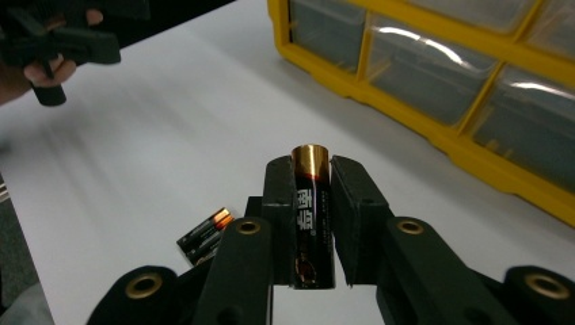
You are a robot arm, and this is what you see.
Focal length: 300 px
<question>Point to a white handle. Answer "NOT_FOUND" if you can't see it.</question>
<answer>NOT_FOUND</answer>
<question>What's the spatial distance between the battery located at (312, 217) and the surface at (41, 157)? Answer "NOT_FOUND" if you can't see it.</question>
<answer>Best guess: 36.8 cm.</answer>
<question>From the surface at (374, 198), how far is the surface at (243, 291)?</question>
<answer>4.2 cm</answer>
